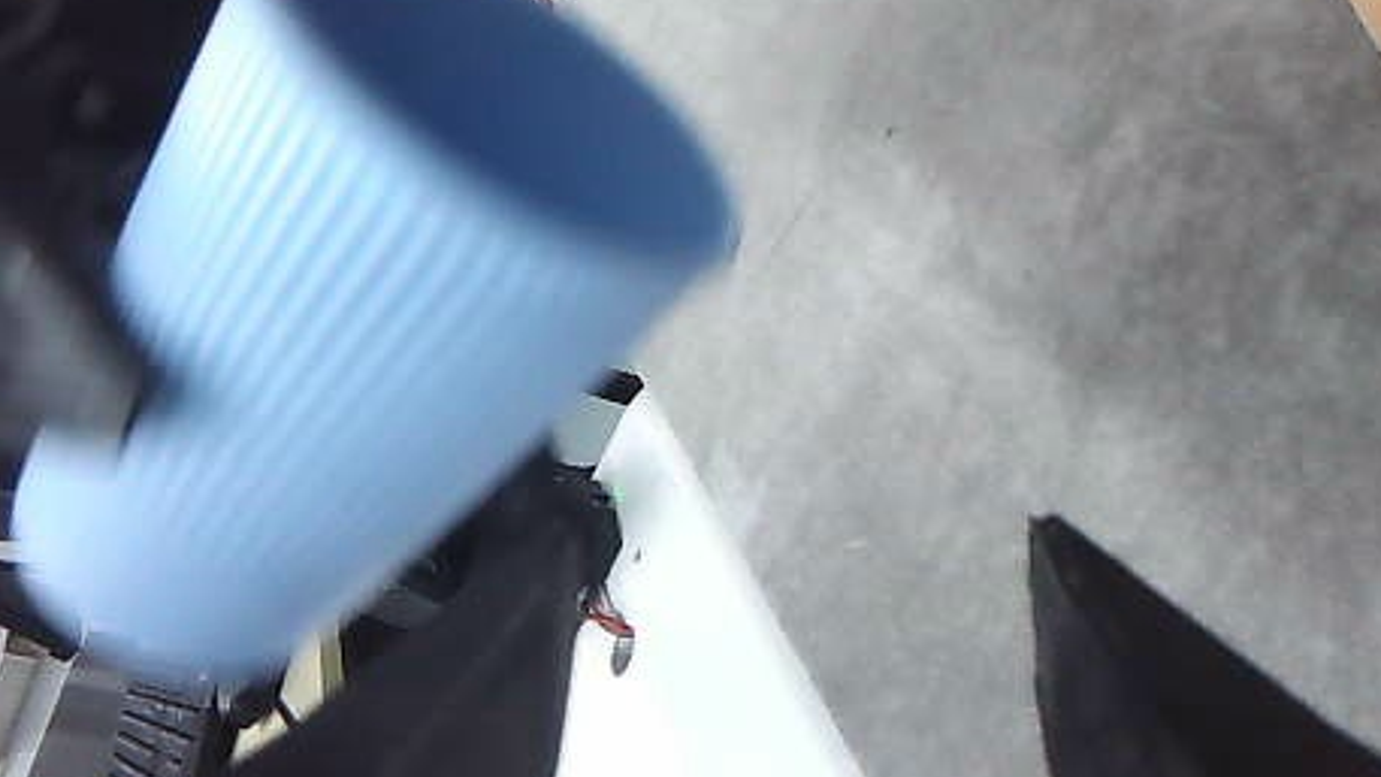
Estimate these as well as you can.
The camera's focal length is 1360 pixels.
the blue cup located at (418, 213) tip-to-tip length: 114 millimetres
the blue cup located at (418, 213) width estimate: 62 millimetres
